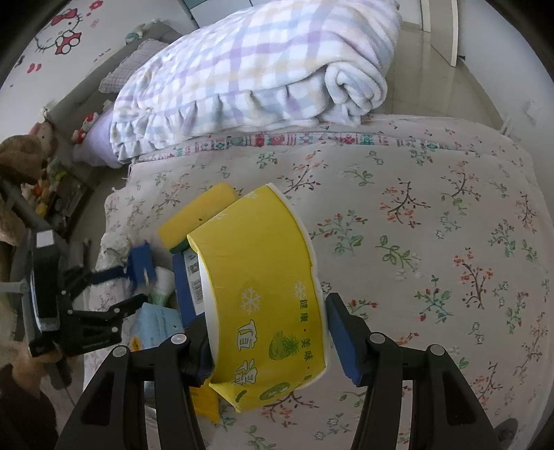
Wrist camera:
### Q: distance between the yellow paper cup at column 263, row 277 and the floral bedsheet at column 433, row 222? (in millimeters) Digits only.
184

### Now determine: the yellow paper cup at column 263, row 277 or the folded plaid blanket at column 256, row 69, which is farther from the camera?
folded plaid blanket

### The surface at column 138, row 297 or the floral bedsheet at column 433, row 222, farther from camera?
surface at column 138, row 297

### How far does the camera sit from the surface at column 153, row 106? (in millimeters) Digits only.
311

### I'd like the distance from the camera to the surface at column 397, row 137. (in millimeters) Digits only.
221

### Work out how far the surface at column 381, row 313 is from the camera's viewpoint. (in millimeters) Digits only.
158

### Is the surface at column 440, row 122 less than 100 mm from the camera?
No

